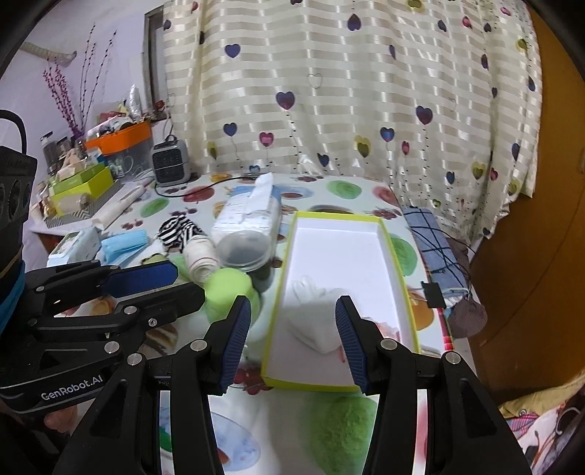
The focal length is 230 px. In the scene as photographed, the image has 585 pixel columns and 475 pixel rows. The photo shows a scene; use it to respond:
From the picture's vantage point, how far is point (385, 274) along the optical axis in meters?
0.306

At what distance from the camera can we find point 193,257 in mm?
270

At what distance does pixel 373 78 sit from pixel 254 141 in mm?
426

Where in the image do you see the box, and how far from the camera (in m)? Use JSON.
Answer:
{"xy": [397, 271], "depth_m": 0.276}

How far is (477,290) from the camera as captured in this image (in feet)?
2.543

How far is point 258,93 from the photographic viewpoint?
0.585 meters

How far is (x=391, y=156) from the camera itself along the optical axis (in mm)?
622

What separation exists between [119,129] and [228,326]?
880mm

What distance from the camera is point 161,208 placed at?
48.6cm

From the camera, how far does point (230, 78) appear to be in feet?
1.761

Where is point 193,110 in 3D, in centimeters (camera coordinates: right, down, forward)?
(-31.9, -44.1, 59.1)

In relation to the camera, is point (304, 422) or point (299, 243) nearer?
point (304, 422)

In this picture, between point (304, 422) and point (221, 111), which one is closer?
point (304, 422)

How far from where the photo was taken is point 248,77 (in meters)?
0.545

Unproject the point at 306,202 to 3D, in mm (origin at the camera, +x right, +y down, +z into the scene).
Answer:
(35, -92, 480)

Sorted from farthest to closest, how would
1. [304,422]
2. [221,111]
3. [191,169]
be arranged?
[191,169]
[221,111]
[304,422]

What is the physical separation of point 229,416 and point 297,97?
766 mm

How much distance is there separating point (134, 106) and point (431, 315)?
1.107 m
